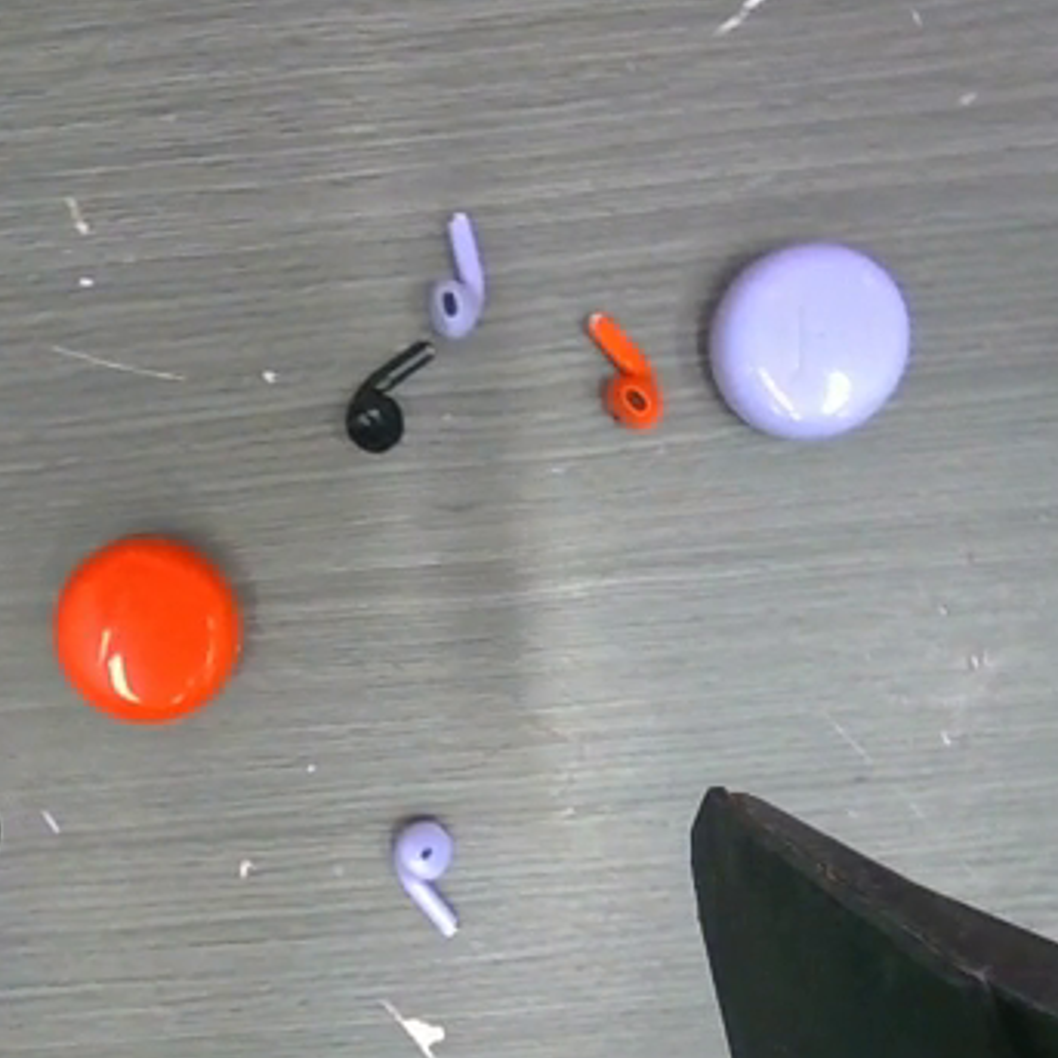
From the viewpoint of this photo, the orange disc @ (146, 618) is 0.31 meters away.
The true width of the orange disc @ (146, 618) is 0.05 meters.
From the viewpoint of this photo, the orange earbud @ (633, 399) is 0.31 meters away.
